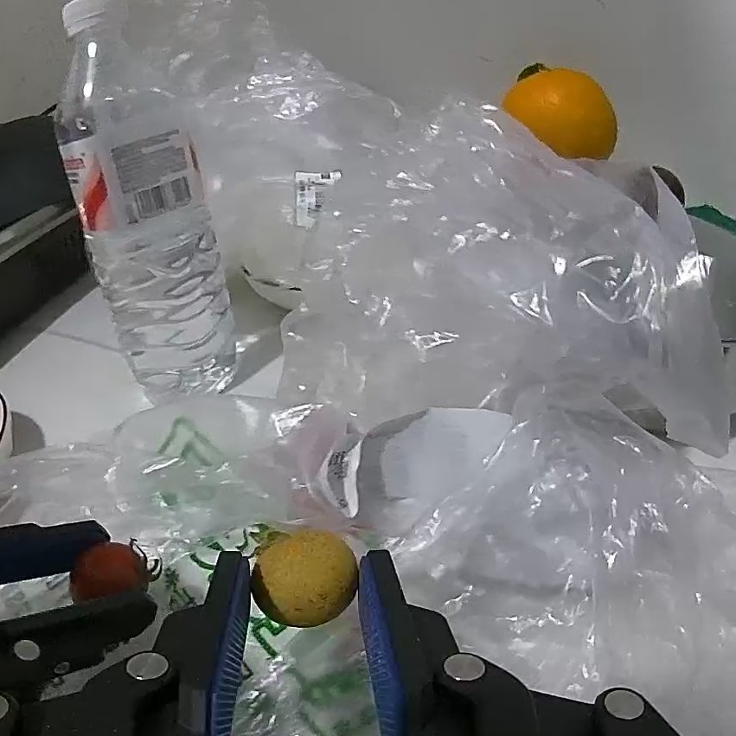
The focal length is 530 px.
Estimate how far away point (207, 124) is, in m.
0.302
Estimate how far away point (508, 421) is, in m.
0.155
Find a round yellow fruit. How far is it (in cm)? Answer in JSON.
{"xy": [306, 576], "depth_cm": 11.7}
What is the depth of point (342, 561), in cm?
12.1
